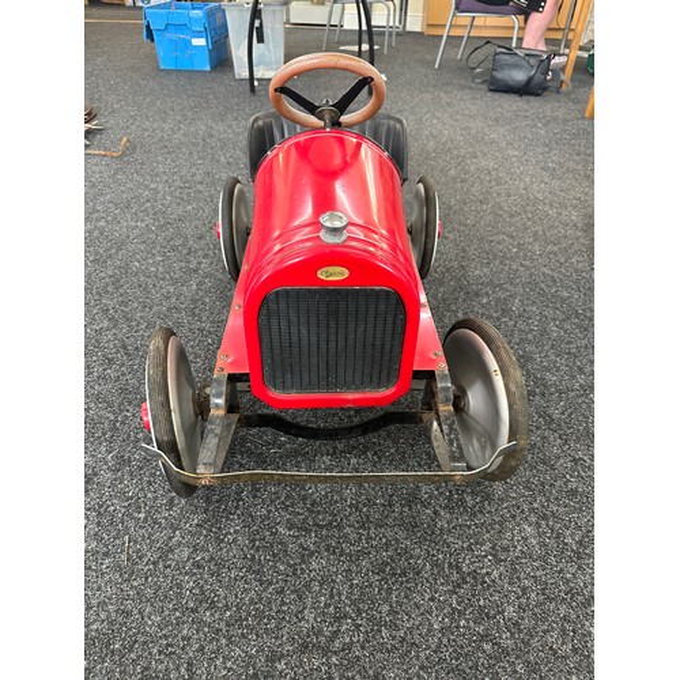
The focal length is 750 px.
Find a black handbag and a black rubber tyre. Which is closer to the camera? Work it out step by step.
Black handbag: pixel (514, 70), depth ~ 244.3 cm
Black rubber tyre: pixel (163, 407), depth ~ 90.8 cm
Compare the depths: 90.8 < 244.3
Closer: black rubber tyre
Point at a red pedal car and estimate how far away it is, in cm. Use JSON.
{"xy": [335, 306], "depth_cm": 90.9}
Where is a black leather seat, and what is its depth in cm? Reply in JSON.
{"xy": [369, 128], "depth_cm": 127.2}
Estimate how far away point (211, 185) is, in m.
1.79
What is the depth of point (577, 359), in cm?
127.1
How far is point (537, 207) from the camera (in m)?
1.75
